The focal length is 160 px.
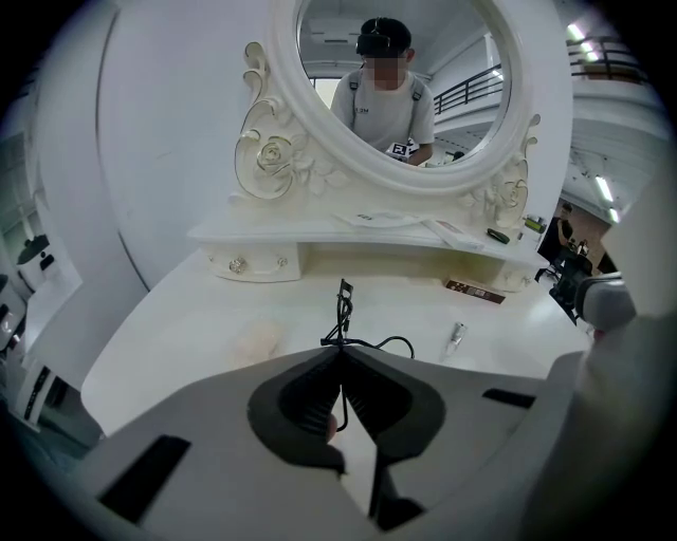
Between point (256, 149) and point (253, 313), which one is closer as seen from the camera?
point (253, 313)

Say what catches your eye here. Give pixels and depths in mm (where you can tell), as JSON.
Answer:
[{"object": "small silver tube", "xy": [456, 336], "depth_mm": 179}, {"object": "pale round puff", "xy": [256, 340], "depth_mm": 165}, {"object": "dark slim box", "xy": [476, 292], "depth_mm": 241}, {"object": "oval mirror", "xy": [402, 94]}, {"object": "black eyelash curler", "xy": [343, 312]}]

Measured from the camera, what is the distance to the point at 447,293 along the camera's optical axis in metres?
0.25

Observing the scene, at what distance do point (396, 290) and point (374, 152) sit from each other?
0.766 feet

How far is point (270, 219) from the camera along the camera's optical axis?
24.2 centimetres

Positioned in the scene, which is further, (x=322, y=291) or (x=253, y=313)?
(x=322, y=291)

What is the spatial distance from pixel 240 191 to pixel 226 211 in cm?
5.7

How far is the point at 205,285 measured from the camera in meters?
0.23

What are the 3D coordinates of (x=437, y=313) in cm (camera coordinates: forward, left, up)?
(21.4, -14.8, -6.6)

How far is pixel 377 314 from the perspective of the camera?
0.691ft

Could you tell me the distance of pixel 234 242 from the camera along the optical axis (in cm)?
19.4

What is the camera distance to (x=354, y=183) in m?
0.27

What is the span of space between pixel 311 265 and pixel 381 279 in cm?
13.0

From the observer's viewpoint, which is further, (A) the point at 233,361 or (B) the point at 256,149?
(B) the point at 256,149

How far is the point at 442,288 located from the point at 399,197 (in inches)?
7.43

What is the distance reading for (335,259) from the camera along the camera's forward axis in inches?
12.56

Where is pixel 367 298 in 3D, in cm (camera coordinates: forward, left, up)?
(23.5, -4.3, -4.3)

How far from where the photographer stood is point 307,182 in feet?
0.88
